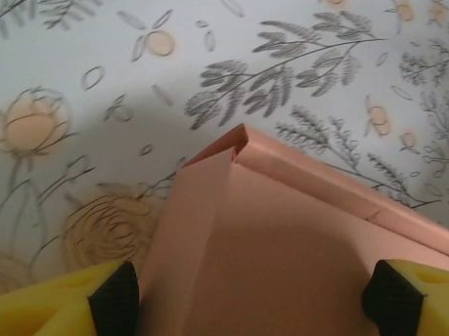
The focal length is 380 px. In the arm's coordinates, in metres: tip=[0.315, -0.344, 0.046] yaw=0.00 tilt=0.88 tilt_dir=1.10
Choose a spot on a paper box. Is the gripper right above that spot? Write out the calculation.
Paper box: at (269, 245)
Where the gripper would land: (257, 278)
Error right in the image: about -0.003 m
Error up in the image: about 0.008 m
Image right, in the arm's axes = (cos(yaw), sin(yaw)) = (cos(0.00), sin(0.00)) = (1.000, 0.000)
Image up, in the arm's axes = (-sin(yaw), cos(yaw)) = (0.000, 1.000)
Move = error right * image right + error up * image up = -0.003 * (1.000, 0.000) + 0.008 * (0.000, 1.000) = (-0.003, 0.008) m
New position = tip + move = (0.315, -0.344) + (-0.003, 0.008) = (0.312, -0.336) m
Distance to move = sqrt((-0.003)^2 + 0.008^2) = 0.009 m
Lined up (within 0.02 m)? 0.009 < 0.02, so yes
